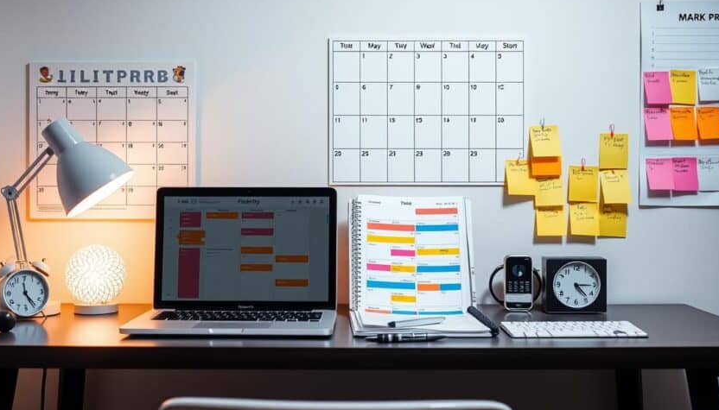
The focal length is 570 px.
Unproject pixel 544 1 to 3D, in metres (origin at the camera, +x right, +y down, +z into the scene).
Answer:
(0.51, -0.56, 1.57)

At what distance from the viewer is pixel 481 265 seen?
1.58m

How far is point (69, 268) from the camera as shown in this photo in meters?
1.44

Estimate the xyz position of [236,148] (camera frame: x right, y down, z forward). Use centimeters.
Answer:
(-34, -16, 157)

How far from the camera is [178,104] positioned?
1.56 m

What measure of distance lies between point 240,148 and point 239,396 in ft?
2.30

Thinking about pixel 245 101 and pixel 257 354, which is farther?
pixel 245 101

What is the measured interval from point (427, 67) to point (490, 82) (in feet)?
0.58

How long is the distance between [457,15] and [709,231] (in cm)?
91

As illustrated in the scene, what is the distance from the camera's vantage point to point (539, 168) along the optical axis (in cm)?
156

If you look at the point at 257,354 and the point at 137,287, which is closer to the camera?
the point at 257,354

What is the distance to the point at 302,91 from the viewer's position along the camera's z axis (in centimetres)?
157

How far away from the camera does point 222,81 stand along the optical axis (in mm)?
1573

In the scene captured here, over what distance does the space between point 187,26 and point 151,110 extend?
0.26 m

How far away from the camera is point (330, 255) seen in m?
1.40

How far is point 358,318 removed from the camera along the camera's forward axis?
51.0 inches

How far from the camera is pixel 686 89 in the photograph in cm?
156

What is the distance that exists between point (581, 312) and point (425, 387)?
0.48 metres

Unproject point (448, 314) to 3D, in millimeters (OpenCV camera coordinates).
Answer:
(217, 266, 1374)

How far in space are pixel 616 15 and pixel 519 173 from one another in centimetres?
51
